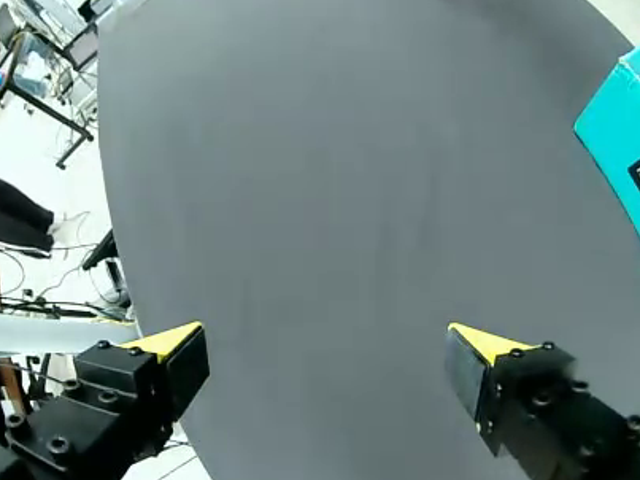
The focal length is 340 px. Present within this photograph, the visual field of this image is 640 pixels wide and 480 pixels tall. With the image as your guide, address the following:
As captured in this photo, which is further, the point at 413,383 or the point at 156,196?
the point at 156,196

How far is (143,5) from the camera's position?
643mm

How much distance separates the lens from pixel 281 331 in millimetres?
394

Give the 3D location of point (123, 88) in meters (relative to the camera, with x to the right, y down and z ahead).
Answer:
(-0.427, -0.313, 0.570)

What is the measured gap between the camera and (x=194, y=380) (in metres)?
0.105

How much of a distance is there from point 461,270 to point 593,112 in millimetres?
268

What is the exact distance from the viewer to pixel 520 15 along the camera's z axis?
1.277ft

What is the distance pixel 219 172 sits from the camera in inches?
18.03

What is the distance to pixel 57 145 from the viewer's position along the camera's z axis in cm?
175.8

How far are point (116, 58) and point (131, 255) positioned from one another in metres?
0.516

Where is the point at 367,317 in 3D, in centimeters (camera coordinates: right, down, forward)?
(5.4, 8.9, 37.4)

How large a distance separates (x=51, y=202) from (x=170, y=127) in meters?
1.923

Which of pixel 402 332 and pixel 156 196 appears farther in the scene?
pixel 156 196

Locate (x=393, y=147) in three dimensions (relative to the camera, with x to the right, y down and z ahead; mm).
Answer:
(93, -117, 403)

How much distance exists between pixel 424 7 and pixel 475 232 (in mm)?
382

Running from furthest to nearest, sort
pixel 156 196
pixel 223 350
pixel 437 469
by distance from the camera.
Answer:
1. pixel 156 196
2. pixel 223 350
3. pixel 437 469

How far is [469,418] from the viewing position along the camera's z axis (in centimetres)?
32.2

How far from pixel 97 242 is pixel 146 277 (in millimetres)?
1367

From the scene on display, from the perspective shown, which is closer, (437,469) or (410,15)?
(437,469)

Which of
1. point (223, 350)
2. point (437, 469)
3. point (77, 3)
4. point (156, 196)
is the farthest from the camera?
point (77, 3)

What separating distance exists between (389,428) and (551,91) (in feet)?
1.639

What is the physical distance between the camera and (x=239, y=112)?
47.2 cm

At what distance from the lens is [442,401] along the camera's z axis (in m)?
0.334
